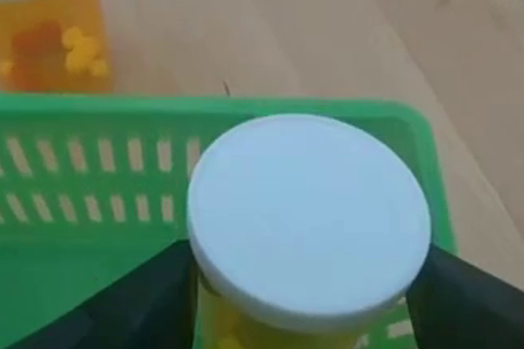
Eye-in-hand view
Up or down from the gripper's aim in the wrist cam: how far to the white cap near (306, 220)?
up by 2.0 cm

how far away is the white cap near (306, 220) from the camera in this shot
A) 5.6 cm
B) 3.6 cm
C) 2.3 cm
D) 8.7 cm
D

